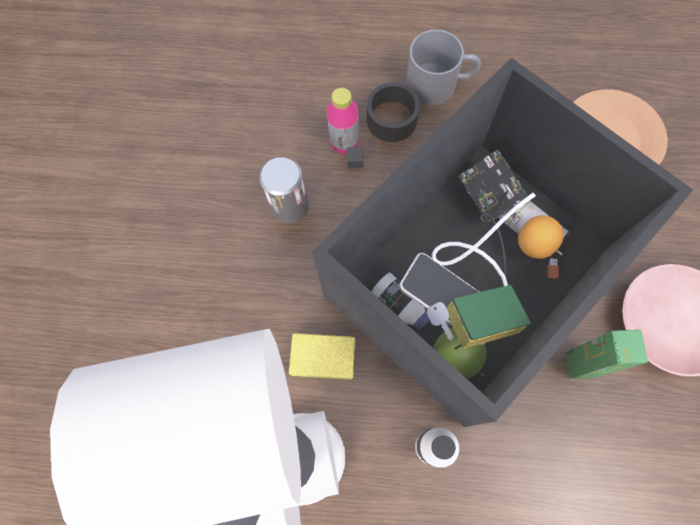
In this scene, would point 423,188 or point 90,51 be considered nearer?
point 423,188

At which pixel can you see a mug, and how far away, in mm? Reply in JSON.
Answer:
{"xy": [437, 59], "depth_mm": 1045}

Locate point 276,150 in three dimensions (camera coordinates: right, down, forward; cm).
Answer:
(-13.0, -19.9, 101.5)

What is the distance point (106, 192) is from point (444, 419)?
69.0 centimetres

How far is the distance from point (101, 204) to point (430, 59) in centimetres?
64.3

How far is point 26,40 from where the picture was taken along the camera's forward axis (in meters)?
1.101

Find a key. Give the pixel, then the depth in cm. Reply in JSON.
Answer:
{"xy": [440, 317], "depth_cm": 76.9}

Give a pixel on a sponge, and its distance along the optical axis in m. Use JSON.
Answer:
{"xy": [487, 316], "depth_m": 0.756}

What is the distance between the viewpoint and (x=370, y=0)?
111.2 cm

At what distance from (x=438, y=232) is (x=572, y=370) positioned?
0.301 m

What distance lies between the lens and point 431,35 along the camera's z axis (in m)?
0.987

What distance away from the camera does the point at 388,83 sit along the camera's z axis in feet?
3.270

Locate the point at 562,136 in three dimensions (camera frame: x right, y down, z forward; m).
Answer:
(0.308, -0.184, 0.827)

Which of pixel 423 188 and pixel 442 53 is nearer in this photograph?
pixel 423 188

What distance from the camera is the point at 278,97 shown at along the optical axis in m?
1.049

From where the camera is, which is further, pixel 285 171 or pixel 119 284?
pixel 119 284

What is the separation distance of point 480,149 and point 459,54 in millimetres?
165

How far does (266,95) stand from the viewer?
41.36 inches

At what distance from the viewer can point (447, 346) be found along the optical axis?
0.823 m

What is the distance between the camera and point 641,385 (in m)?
0.876
